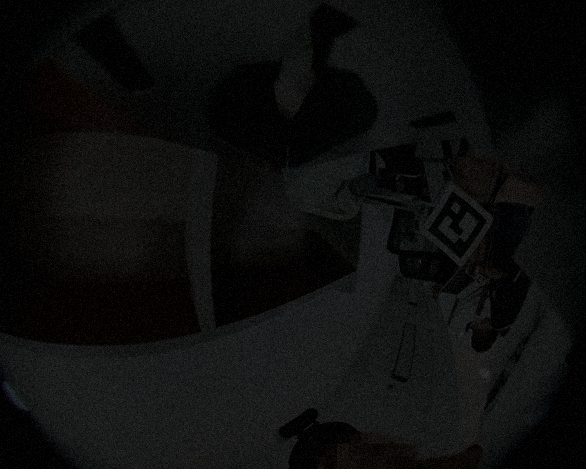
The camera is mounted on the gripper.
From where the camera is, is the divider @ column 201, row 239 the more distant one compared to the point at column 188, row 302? no
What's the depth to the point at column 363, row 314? ~994 millimetres
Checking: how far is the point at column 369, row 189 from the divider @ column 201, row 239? ~196 millimetres
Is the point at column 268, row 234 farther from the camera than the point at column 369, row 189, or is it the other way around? the point at column 268, row 234
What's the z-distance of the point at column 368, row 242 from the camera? ~839 millimetres
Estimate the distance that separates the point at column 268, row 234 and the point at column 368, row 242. ~790 millimetres
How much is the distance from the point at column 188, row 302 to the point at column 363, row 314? ~1290 millimetres
